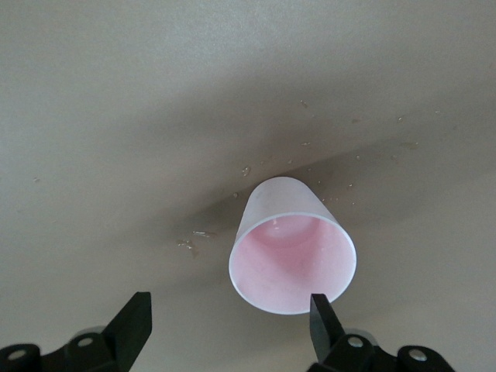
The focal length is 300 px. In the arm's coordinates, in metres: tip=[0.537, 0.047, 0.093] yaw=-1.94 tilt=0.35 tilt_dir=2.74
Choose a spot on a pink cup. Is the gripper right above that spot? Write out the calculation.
Pink cup: pixel (302, 261)
Going straight down, the gripper lands at: (234, 269)
Gap right in the image ≈ 0.051 m
Gap up in the image ≈ -0.027 m, after correcting for the viewing angle (in raw pixels, the point is above the landing spot)
Image right, in the arm's axes = (cos(yaw), sin(yaw)) = (cos(-1.94), sin(-1.94)) = (-0.361, -0.933)
Image up, in the arm's axes = (-sin(yaw), cos(yaw)) = (0.933, -0.361)
Move = gap right × image right + gap up × image up = 0.051 × (-0.361, -0.933) + (-0.027) × (0.933, -0.361) = (-0.044, -0.038) m
Goal = tip + move = (0.537, 0.047) + (-0.044, -0.038) = (0.493, 0.009) m
Length of the move = √((-0.044)² + (-0.038)²) = 0.058 m
Lined up (within 0.02 m)? 0.058 ≥ 0.02, so no
